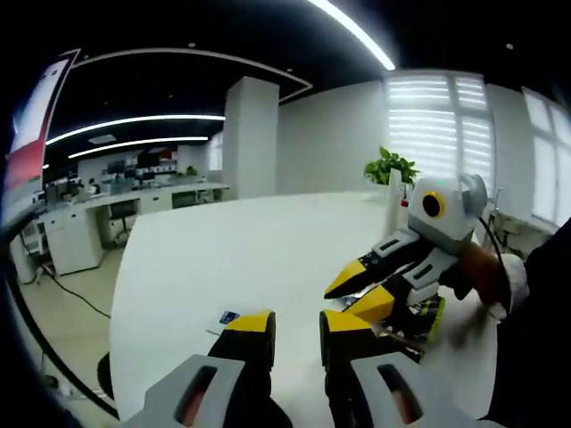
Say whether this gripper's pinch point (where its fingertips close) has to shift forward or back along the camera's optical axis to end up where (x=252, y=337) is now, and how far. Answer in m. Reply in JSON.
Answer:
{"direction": "back", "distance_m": 0.046}

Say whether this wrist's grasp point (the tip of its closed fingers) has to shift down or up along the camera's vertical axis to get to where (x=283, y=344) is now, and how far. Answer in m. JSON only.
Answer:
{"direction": "down", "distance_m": 0.072}

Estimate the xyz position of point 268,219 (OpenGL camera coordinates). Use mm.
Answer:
(-89, 21, -644)

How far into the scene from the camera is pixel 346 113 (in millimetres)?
2489

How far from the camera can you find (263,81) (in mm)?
2337

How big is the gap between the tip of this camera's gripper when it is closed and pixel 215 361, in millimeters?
74

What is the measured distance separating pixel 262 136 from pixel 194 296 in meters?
2.83

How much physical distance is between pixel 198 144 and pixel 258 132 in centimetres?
356.1

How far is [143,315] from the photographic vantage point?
16.6cm

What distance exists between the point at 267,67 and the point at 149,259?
113.77 inches

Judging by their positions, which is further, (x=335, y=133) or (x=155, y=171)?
(x=155, y=171)

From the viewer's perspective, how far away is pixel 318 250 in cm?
40.8

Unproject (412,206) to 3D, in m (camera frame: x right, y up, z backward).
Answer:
(0.133, 0.022, -0.182)

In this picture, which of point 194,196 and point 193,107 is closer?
point 194,196

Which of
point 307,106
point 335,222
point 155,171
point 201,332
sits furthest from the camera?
point 155,171

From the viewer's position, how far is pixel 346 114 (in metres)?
2.49

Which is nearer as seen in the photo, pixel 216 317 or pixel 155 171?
pixel 216 317

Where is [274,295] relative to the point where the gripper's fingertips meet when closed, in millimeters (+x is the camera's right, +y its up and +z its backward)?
(-25, -46, -125)

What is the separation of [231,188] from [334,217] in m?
2.40

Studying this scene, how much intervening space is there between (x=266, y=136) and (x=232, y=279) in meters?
2.82

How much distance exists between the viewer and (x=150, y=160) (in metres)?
3.57

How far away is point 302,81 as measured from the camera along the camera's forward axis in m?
2.44

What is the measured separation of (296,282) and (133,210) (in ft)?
8.98

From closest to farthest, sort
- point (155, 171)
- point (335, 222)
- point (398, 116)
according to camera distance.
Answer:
point (335, 222) → point (398, 116) → point (155, 171)

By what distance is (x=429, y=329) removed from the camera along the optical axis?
0.527ft

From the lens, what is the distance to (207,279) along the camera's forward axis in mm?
274

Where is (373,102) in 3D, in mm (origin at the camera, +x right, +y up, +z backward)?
(1147, 1782, -2143)
